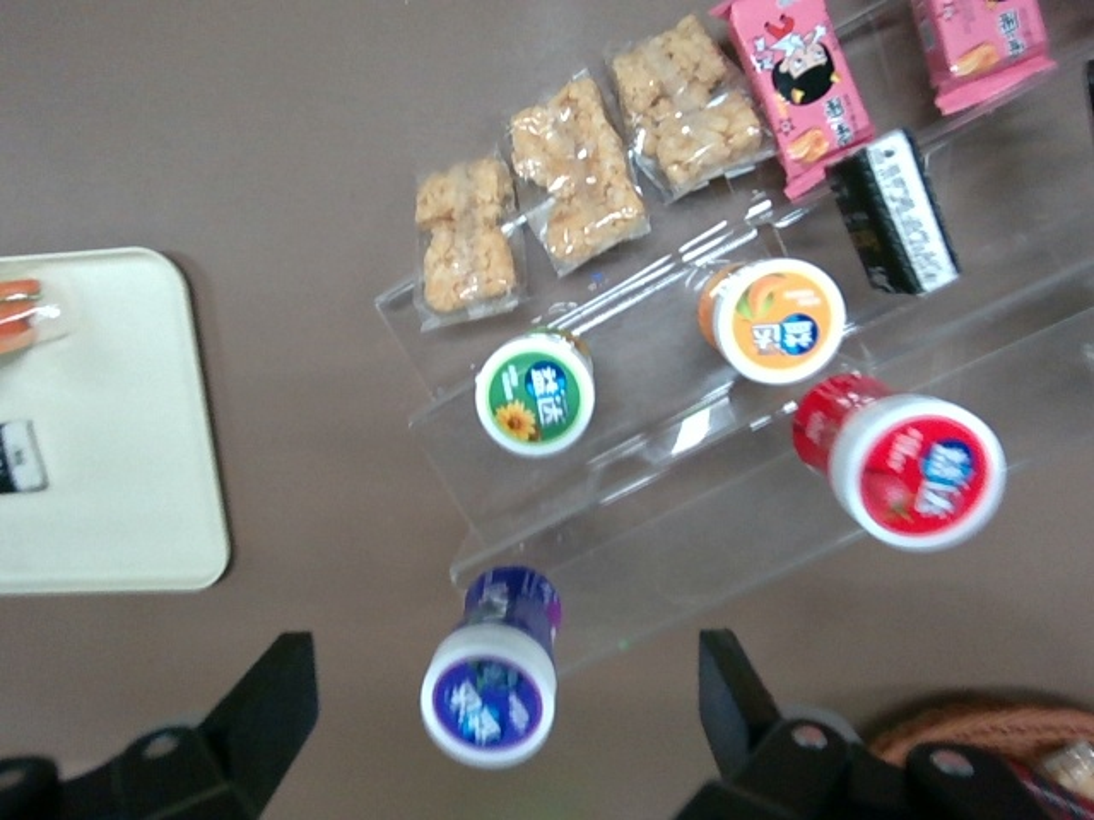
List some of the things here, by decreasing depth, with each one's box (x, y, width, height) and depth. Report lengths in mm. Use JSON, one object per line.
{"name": "white tray", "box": [0, 248, 229, 346], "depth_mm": 506}
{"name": "clear acrylic shelf", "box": [378, 0, 716, 671], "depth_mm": 478}
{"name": "brown woven basket", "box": [870, 702, 224, 65], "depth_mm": 453}
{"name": "pink snack packet", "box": [711, 0, 162, 200], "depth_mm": 357}
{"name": "pink snack packet", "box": [913, 0, 142, 114], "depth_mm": 350}
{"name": "green container white lid", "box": [475, 330, 122, 128], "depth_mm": 301}
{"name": "orange container white lid", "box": [711, 258, 135, 126], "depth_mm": 286}
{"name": "blue container white lid", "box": [421, 622, 136, 147], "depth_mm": 262}
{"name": "red container white lid", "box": [829, 395, 178, 157], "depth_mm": 231}

